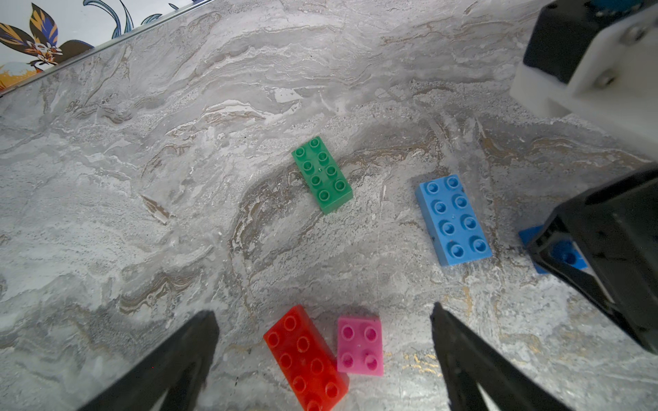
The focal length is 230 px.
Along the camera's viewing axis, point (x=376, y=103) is 25 cm out.
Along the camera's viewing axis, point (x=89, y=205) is 27 cm out.
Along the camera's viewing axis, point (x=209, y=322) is 9 cm out.
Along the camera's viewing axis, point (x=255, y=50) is 31 cm out.
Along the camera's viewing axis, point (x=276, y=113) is 27 cm out.
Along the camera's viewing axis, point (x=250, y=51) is 31 cm out.
